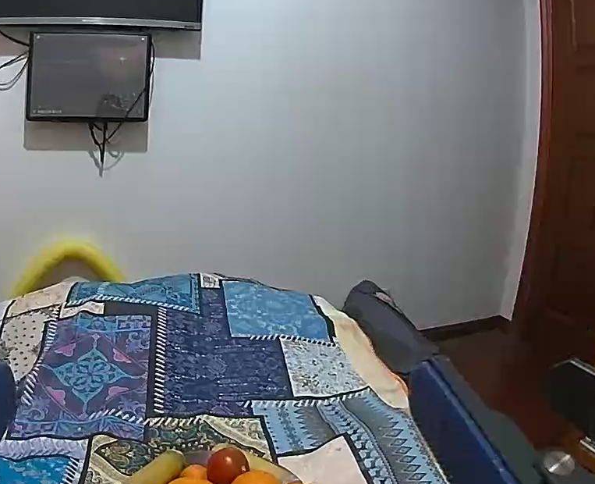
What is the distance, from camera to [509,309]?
2458 mm

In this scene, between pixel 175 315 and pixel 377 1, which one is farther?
pixel 377 1

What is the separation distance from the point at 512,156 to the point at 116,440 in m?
2.312

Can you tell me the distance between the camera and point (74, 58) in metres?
1.289

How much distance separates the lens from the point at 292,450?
57.8cm

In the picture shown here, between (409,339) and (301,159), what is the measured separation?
0.803m

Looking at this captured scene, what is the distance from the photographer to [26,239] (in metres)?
1.426

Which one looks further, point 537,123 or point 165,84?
point 537,123

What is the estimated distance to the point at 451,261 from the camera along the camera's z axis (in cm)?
226.1

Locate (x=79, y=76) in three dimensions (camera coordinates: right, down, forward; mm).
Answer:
(-660, -516, 1309)

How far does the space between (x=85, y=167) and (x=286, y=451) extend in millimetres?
1233

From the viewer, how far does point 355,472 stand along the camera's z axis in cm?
52.2

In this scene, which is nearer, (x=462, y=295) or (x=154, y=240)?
(x=154, y=240)

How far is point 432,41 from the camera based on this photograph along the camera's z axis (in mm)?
1925

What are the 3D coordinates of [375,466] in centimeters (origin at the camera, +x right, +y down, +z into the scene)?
(10.1, 26.6, 52.7)

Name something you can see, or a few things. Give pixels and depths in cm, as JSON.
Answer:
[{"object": "yellow corn cob", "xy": [153, 475], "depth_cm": 44.2}]

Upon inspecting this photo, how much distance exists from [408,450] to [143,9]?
56.13 inches

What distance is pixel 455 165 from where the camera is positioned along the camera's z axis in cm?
212.5
